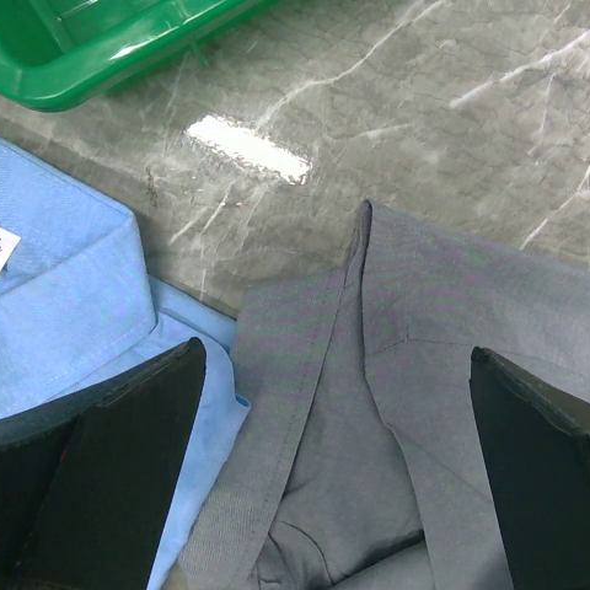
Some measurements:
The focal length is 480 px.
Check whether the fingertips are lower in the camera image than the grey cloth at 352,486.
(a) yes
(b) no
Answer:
(b) no
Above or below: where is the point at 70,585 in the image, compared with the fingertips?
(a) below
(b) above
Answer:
(a) below
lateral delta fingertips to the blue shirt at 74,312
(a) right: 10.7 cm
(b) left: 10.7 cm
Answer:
(b) left: 10.7 cm
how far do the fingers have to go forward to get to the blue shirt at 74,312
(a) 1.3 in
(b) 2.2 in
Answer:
(a) 1.3 in
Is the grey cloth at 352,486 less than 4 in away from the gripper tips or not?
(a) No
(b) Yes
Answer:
(a) No
